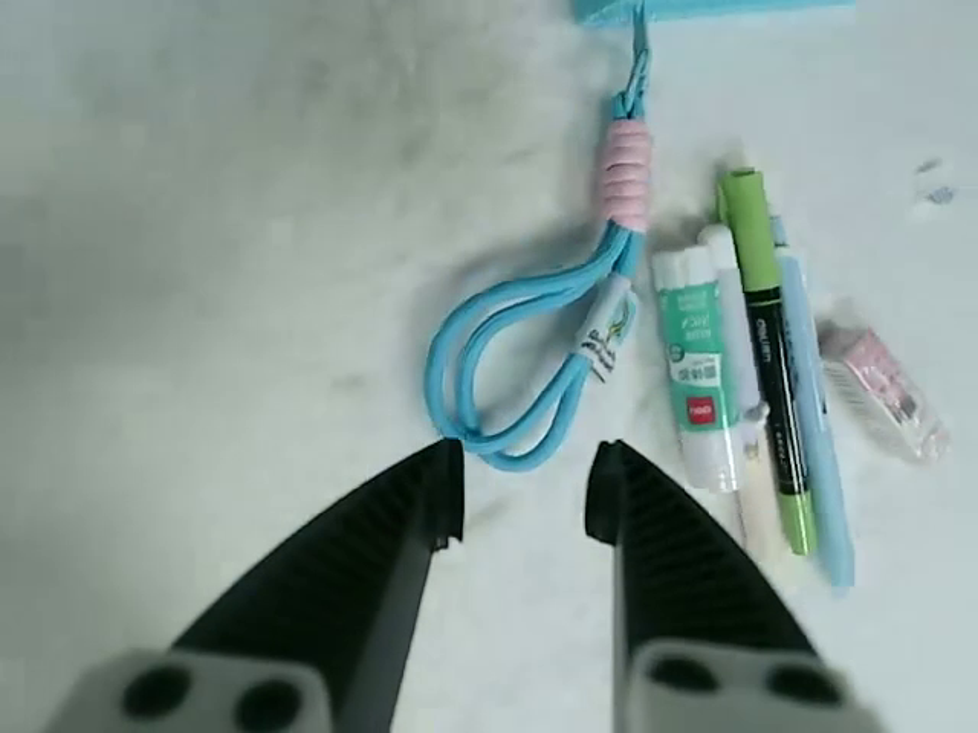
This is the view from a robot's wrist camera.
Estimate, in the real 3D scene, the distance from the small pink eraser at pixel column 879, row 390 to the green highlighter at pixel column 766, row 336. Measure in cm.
5.7 cm
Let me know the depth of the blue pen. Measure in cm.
24.7 cm
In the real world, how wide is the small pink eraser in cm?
2.4 cm
